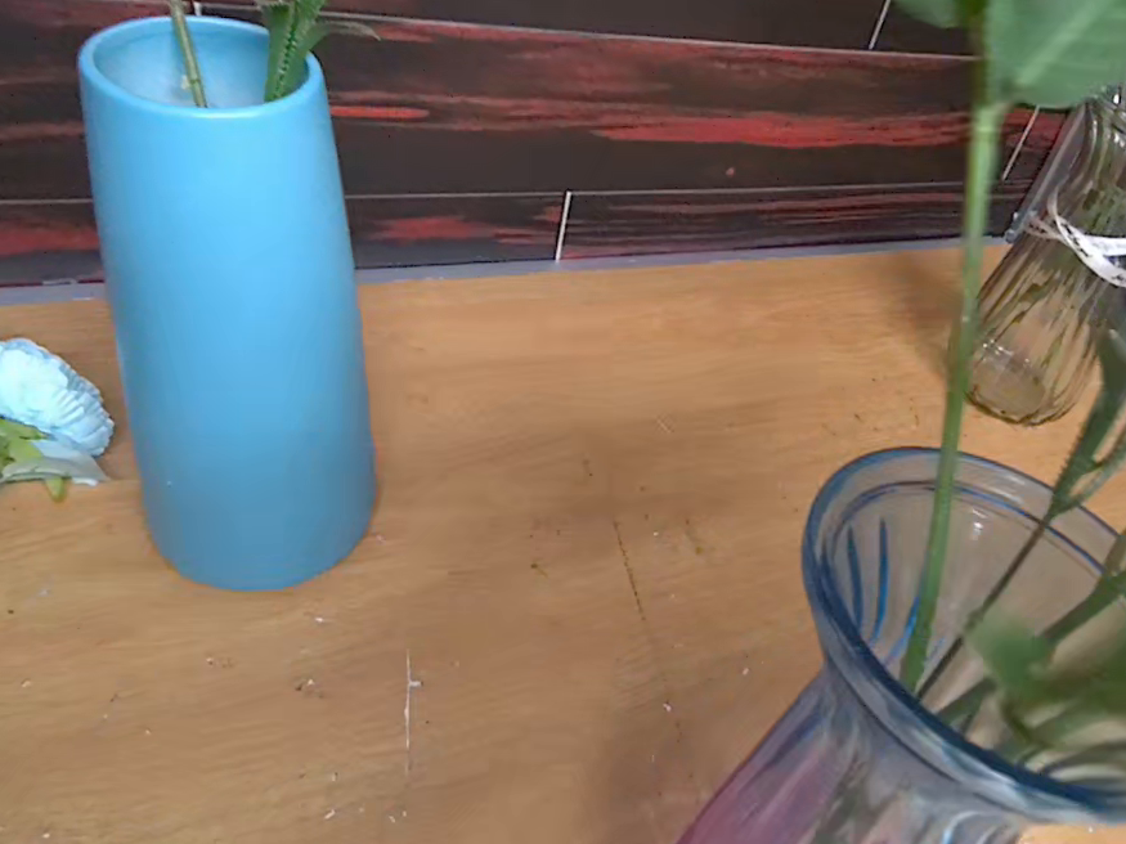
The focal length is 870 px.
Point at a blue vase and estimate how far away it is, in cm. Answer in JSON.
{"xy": [220, 193], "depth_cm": 28.4}
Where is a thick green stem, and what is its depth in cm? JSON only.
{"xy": [983, 173], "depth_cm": 20.3}
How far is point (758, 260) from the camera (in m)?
0.696
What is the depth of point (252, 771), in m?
0.342
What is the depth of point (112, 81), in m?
0.284
